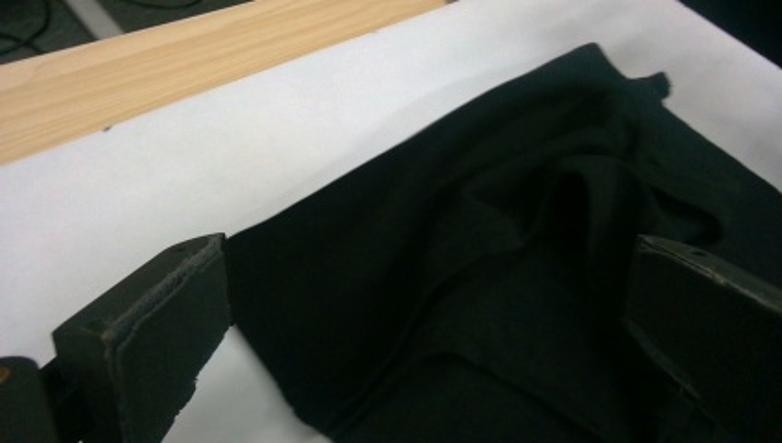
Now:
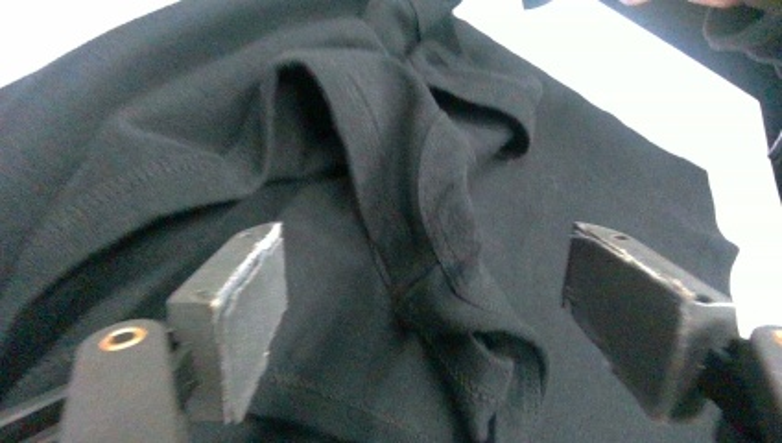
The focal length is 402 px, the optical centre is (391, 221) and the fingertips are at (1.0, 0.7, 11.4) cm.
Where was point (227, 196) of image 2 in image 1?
[512, 246]
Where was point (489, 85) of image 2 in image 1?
[694, 187]
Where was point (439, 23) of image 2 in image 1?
[655, 126]
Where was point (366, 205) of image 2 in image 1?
[590, 266]
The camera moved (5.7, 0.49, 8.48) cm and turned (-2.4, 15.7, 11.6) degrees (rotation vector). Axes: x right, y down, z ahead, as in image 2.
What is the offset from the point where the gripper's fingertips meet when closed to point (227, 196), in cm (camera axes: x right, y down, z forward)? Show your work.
In image 1: (512, 246)
Lens distortion: small
With the camera's turn undone = (512, 246) rotated by (2.4, -15.7, -11.6) degrees = (400, 216)
Disparity in x = 400 − 227 = 173 px
Pixels from centre = 400 − 391 = 9 px
Depth = (focal length × move right − pixels from centre × move ahead) ÷ disparity = (402 × 5.7 − 9 × 8.48) ÷ 173 = (2291.4 − 76.32) ÷ 173 = 2215.08 ÷ 173 = 12.8 cm
Right of the camera = (x − centre x) × depth ÷ focal length = (227 − 391) × 12.8 ÷ 402 = -5.2 cm
Down from the camera = (y − centre y) × depth ÷ focal length = (196 − 221) × 12.8 ÷ 402 = -0.8 cm
From the fingertips = (right, down, depth) − fingertips = (-5.2, -0.8, 12.8) − (1.0, 0.7, 11.4) = (-6.2, -1.5, 1.4) cm
Would the fingertips close on that exact spot? no
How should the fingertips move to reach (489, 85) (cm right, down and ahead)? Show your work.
In image 1: (694, 187)
Lens distortion: small
With the camera's turn undone = (694, 187) rotated by (2.4, -15.7, -11.6) degrees = (538, 134)
Disparity in x = 538 − 489 = 49 px
Pixels from centre = 538 − 391 = 147 px
Depth = (focal length × move right − pixels from centre × move ahead) ÷ disparity = (402 × 5.7 − 147 × 8.48) ÷ 49 = (2291.4 − 1246.56) ÷ 49 = 1044.84 ÷ 49 = 21.3 cm
Right of the camera = (x − centre x) × depth ÷ focal length = (489 − 391) × 21.3 ÷ 402 = 5.2 cm
Down from the camera = (y − centre y) × depth ÷ focal length = (85 − 221) × 21.3 ÷ 402 = -7.2 cm
From the fingertips = (right, down, depth) − fingertips = (5.2, -7.2, 21.3) − (1.0, 0.7, 11.4) = (4.2, -7.9, 9.9) cm
Would the fingertips close on that exact spot? no
